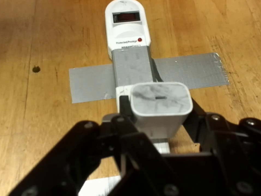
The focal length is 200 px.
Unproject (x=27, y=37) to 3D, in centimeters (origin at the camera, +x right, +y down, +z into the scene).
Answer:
(-13.8, -8.1, 26.6)

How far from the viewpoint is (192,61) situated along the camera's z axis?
0.253 metres

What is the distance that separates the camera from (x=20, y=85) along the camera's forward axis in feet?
0.779

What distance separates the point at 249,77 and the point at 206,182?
0.209 meters

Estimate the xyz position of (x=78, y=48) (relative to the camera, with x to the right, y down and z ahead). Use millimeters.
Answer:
(-68, -65, 260)

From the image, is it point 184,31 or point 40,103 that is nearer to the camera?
point 40,103

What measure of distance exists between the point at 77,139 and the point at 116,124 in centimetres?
2.6

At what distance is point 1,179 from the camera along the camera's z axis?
195mm

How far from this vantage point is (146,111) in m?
0.136

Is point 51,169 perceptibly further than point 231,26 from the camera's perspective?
No

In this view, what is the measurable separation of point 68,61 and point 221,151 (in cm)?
21.2

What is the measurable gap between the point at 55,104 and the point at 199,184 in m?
0.189

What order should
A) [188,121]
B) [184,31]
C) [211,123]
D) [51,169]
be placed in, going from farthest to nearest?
1. [184,31]
2. [188,121]
3. [211,123]
4. [51,169]

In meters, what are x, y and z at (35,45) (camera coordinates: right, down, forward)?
(-0.125, -0.068, 0.261)

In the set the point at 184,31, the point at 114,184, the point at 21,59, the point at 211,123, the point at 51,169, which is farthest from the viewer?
the point at 184,31

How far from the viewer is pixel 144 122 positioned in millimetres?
142

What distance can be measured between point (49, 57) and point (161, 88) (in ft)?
0.562

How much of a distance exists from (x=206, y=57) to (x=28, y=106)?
0.224 m

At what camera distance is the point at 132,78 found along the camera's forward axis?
0.691 feet

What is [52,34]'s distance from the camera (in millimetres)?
268

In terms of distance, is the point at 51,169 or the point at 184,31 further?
the point at 184,31

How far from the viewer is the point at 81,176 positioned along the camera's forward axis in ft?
0.317

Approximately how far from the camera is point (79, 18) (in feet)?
0.917
